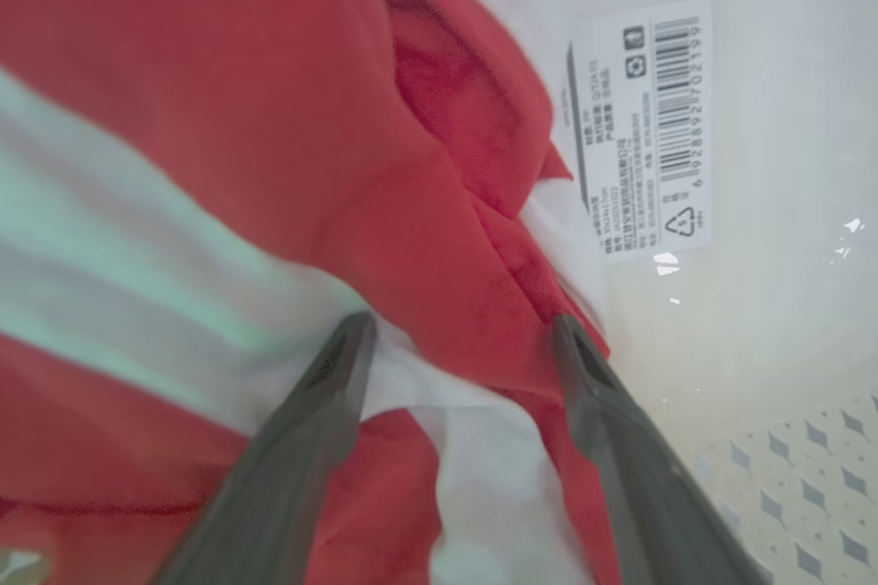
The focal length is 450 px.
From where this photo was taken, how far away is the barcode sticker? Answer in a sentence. It's roughly 0.121 meters from the lens.
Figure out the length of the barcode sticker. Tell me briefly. Maybe 0.068 meters.
